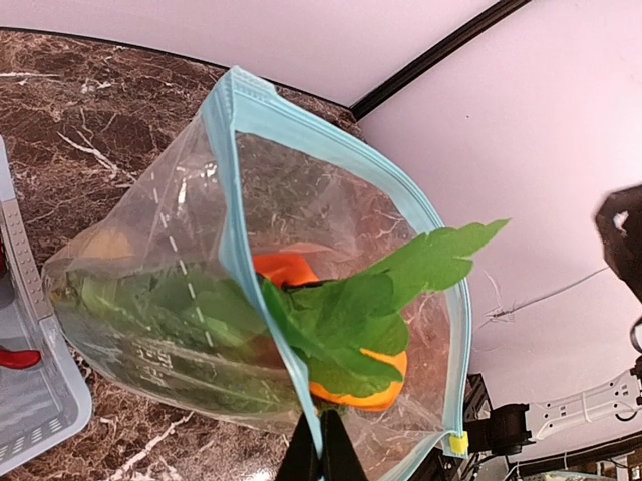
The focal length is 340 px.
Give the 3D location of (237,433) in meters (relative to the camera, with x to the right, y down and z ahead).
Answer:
(-0.071, 0.180, 0.285)

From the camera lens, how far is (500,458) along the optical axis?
2.046 ft

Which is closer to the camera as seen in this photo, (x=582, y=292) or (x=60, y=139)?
(x=60, y=139)

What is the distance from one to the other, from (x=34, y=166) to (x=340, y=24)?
1.795ft

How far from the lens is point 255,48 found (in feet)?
1.74

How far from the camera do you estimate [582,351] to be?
55.2 centimetres

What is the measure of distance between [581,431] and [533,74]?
0.81 m

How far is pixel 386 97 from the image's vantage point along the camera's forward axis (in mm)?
803

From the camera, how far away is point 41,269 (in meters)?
0.22

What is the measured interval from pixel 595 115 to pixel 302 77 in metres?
0.62

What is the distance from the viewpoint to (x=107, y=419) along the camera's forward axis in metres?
0.21

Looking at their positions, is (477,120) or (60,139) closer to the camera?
(60,139)

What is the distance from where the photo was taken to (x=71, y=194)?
0.27m

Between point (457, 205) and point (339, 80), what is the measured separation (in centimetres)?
38.8

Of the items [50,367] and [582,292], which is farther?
[582,292]

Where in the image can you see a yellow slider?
(458,442)

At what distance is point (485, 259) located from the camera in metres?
0.69

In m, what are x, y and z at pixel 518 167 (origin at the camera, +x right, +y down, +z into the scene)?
(0.435, -0.157, 0.629)

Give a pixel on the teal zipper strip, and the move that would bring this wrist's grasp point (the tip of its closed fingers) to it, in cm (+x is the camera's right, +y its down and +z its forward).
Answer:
[241,263], offset (-1.5, -5.0, -3.1)
